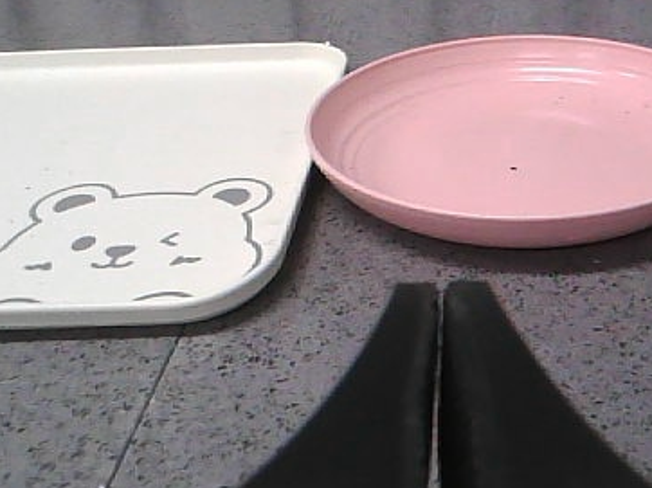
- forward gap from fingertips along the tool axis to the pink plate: 11.5 inches
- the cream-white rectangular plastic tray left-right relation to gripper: Left
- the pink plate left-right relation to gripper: Right
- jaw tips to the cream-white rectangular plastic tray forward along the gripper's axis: 10.7 inches
